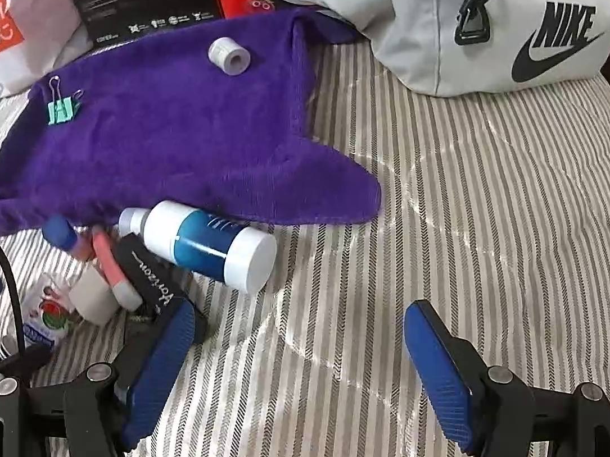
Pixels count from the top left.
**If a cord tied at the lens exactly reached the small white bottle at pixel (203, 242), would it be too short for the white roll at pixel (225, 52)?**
yes

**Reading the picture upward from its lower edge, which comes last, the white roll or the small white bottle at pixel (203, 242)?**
the white roll

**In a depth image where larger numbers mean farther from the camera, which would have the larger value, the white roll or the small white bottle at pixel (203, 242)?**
the white roll

